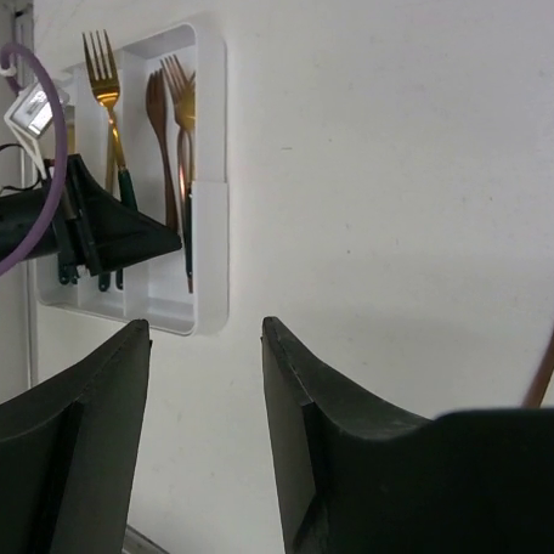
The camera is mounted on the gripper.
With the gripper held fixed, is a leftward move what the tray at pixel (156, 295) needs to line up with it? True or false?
False.
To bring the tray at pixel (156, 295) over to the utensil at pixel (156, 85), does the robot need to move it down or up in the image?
Up.
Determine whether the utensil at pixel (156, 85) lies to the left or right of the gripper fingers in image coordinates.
Left.
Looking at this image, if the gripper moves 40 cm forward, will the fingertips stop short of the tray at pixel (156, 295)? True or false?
False.
